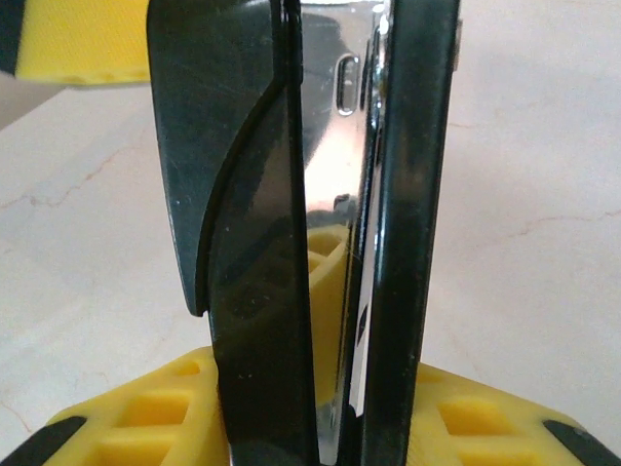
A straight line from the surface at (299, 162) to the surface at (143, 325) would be 251 millimeters long.
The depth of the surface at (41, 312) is 301 millimeters.
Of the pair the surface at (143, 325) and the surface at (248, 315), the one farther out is the surface at (143, 325).
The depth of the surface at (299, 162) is 65 millimeters.
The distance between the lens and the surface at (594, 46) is 352 millimeters.
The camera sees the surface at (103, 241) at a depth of 333 millimeters.
